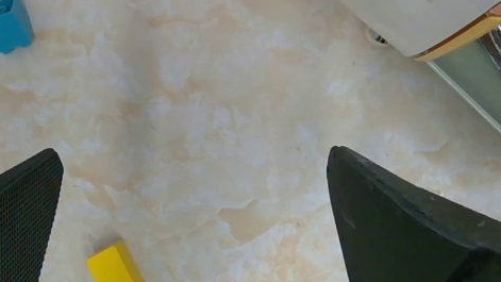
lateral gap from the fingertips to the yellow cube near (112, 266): 5.8 centimeters left
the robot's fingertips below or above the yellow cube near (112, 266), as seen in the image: above
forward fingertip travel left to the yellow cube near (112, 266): 3.8 centimeters
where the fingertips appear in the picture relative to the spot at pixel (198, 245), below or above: above
